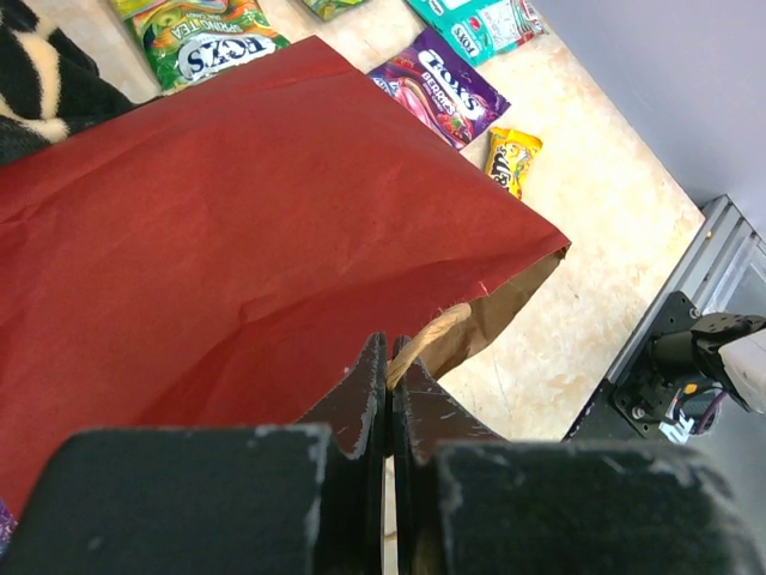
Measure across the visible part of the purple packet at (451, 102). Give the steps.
Physical size: about 12.5 cm
Endpoints: (401, 53), (481, 131)
Size in pixels = sqrt((481 - 401)^2 + (131 - 53)^2) = 112 px
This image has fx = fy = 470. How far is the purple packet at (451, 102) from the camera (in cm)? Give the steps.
Distance from the camera = focal length * physical size / size in pixels = 470 * 12.5 / 112 = 52.5 cm
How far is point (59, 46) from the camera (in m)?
0.31
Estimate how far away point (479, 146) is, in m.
0.55
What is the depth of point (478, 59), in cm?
55.9
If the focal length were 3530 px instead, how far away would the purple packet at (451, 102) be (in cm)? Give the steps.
Distance from the camera = focal length * physical size / size in pixels = 3530 * 12.5 / 112 = 394.0 cm
